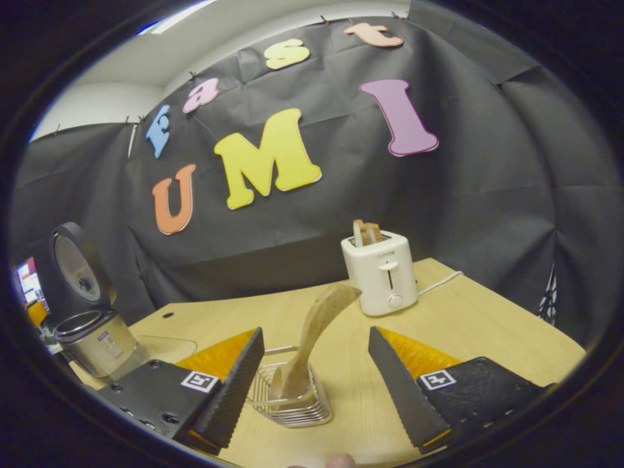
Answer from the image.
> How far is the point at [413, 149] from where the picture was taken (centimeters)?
That's 50.5 cm.
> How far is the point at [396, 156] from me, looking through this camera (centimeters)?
Roughly 52.6 cm from the viewpoint.
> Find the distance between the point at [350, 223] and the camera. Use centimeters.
About 60.9 cm.
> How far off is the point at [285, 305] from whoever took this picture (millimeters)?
That's 575 mm.
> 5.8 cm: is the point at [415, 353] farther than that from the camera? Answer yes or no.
yes
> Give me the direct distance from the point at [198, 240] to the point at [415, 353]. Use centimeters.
approx 84.8 cm
